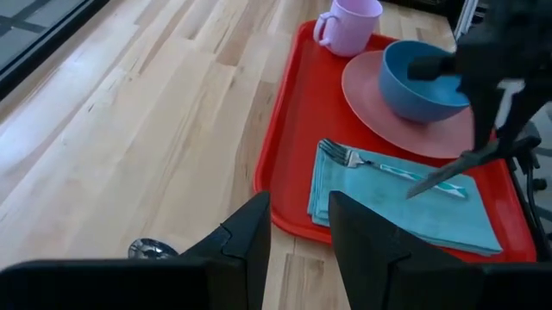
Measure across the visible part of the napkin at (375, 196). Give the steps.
Physical size ≈ 24.3 cm
Edge pixels: (312, 185), (488, 218)
Size in the image = √((488 − 312)² + (218 − 185)²) = 179 px
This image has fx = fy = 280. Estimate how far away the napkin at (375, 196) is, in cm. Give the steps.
Distance = focal length × physical size / size in the image = 280 × 24.3 / 179 = 38.0 cm
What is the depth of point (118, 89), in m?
0.407
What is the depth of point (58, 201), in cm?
30.7
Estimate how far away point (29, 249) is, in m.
0.277
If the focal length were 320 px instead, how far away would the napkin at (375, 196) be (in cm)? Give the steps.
Distance = focal length × physical size / size in the image = 320 × 24.3 / 179 = 43.4 cm
